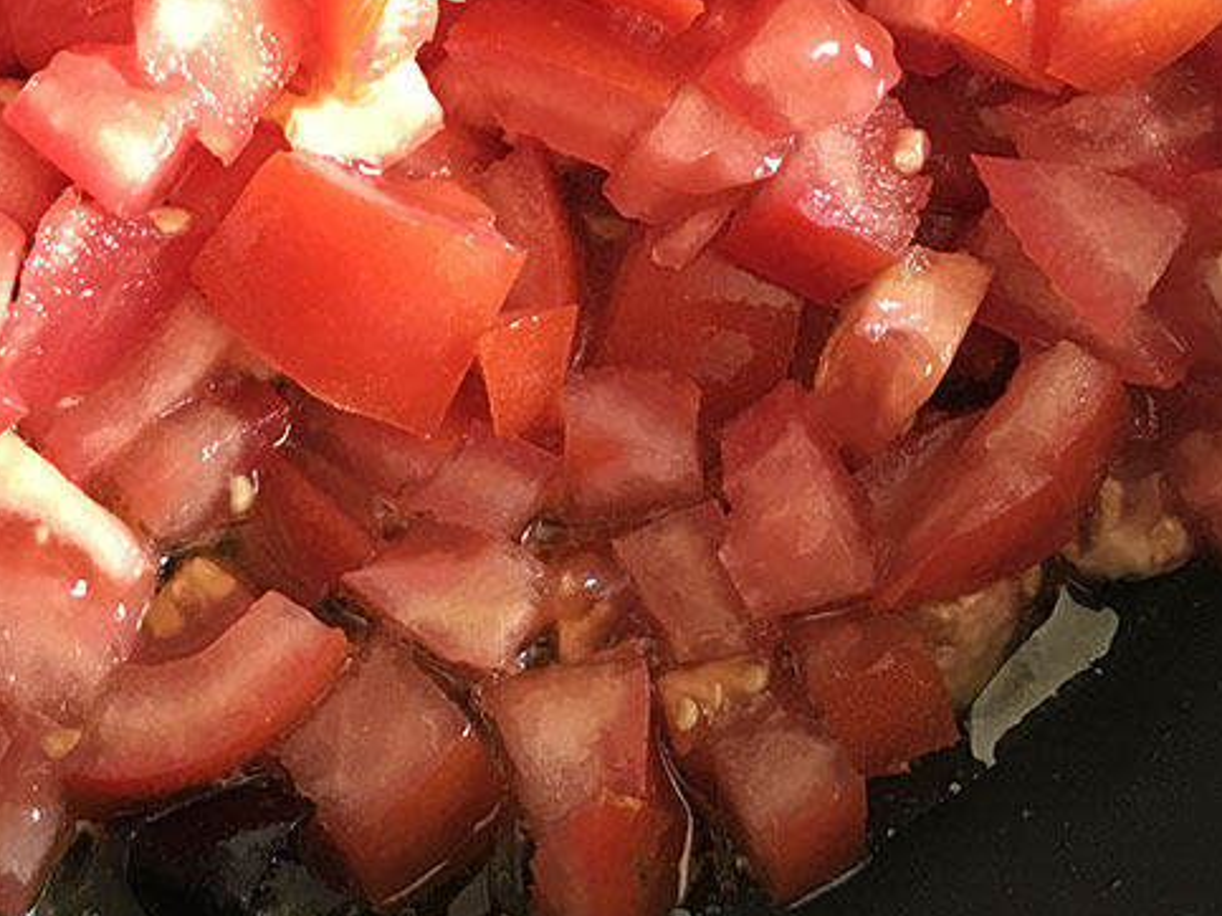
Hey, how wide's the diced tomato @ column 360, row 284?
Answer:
2.6 centimeters
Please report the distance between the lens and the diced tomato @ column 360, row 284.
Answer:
28.0 centimeters
